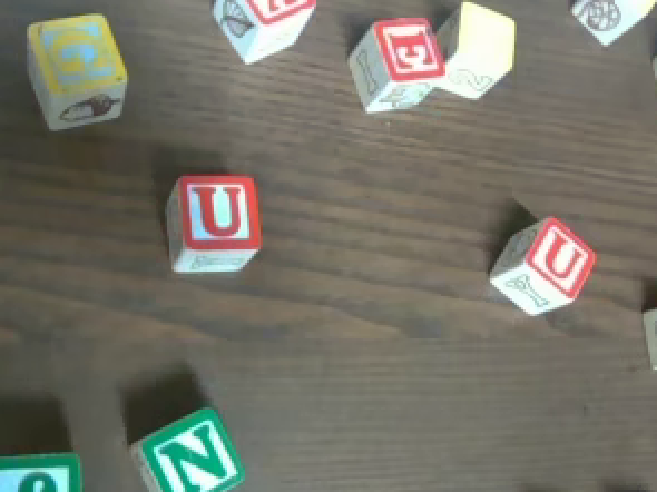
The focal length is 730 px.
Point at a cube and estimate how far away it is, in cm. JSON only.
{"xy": [72, 54], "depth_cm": 27.2}
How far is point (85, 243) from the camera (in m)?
0.289
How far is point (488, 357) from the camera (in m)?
0.339
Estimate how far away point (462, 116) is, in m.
0.366
